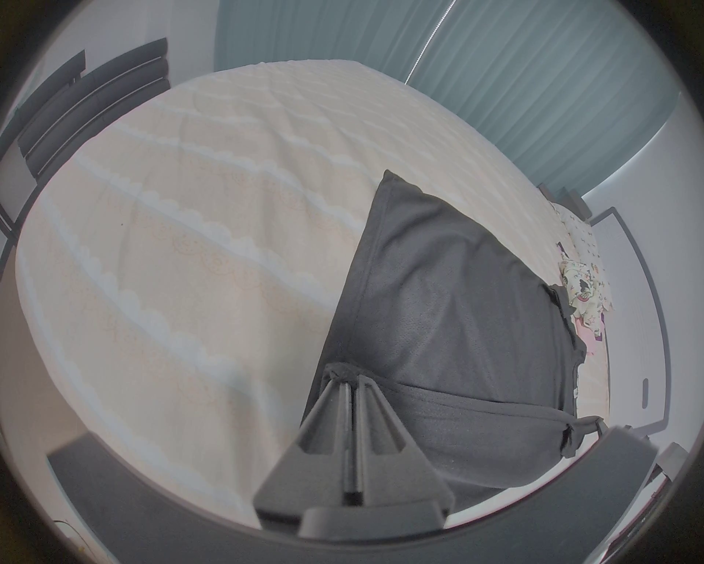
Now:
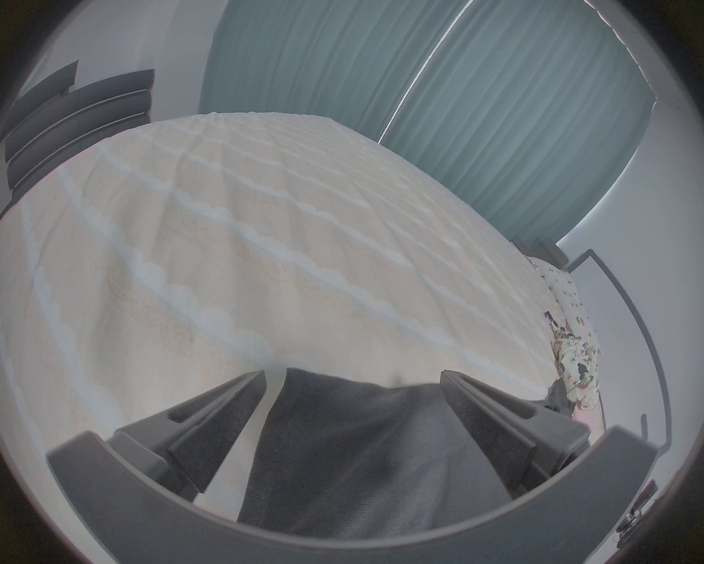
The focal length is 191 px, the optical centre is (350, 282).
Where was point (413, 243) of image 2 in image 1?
[439, 153]
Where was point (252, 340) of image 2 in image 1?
[362, 169]
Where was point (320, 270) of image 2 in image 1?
[386, 151]
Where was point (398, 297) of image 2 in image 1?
[430, 174]
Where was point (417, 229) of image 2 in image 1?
[442, 147]
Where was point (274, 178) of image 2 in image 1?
[341, 106]
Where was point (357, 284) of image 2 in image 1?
[407, 162]
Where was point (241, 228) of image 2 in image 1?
[337, 128]
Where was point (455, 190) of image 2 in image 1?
[481, 131]
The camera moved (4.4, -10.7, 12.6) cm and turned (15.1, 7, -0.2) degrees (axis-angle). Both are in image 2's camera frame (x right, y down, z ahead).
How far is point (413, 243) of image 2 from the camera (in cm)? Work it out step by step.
In image 1: (439, 153)
Lens distortion: too large to triangulate
Depth ≈ 26.6 cm
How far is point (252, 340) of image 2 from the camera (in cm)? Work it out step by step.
In image 1: (362, 169)
Lens distortion: too large to triangulate
Depth ≈ 10.1 cm
